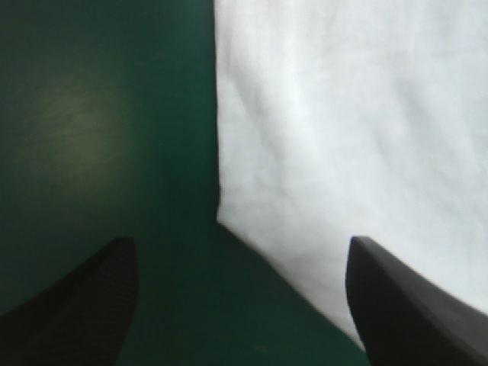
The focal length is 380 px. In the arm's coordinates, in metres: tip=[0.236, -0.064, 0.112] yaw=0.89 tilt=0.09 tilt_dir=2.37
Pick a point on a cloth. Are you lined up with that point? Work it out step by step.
Cloth: pixel (353, 102)
Going straight down, the gripper lands at: (243, 220)
Offset right in the image ≈ 0.041 m
Offset up in the image ≈ 0.046 m
Image right, in the arm's axes = (cos(yaw), sin(yaw)) = (cos(0.89), sin(0.89)) = (0.629, 0.777)
Image up, in the arm's axes = (-sin(yaw), cos(yaw)) = (-0.777, 0.629)
Move = offset right · image right + offset up · image up = 0.041 · (0.629, 0.777) + 0.046 · (-0.777, 0.629) = (-0.010, 0.061) m
Target = tip + move = (0.236, -0.064) + (-0.010, 0.061) = (0.226, -0.003) m
Length of the move = √((-0.010)² + 0.061²) = 0.062 m
Lined up (within 0.02 m)? 0.062 ≥ 0.02, so no
